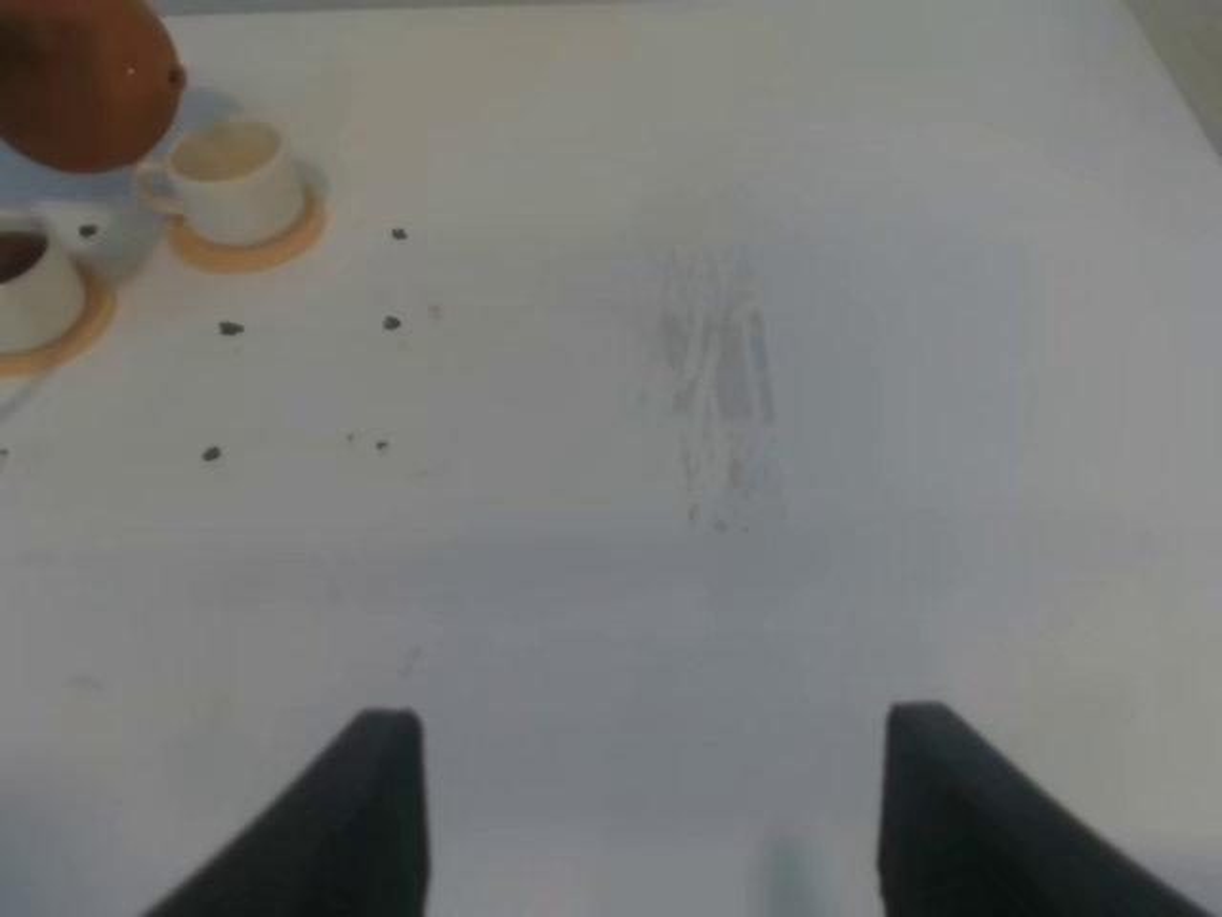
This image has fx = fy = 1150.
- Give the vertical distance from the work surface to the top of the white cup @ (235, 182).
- It reaches 4.7cm.
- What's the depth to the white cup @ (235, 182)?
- Looks like 51.4cm.
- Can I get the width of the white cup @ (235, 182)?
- It's about 6.7cm across.
